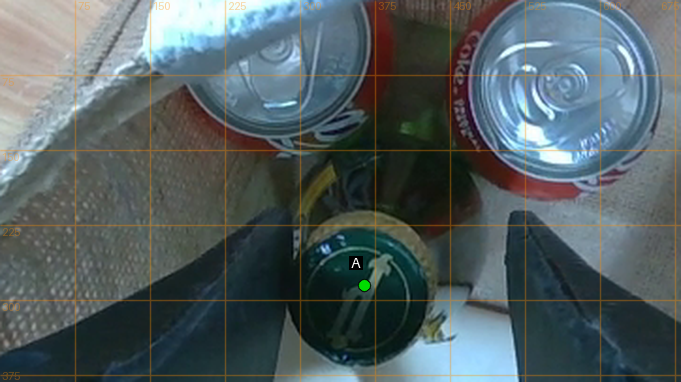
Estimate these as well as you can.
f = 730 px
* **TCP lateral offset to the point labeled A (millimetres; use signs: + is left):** +5
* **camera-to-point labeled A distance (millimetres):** 129
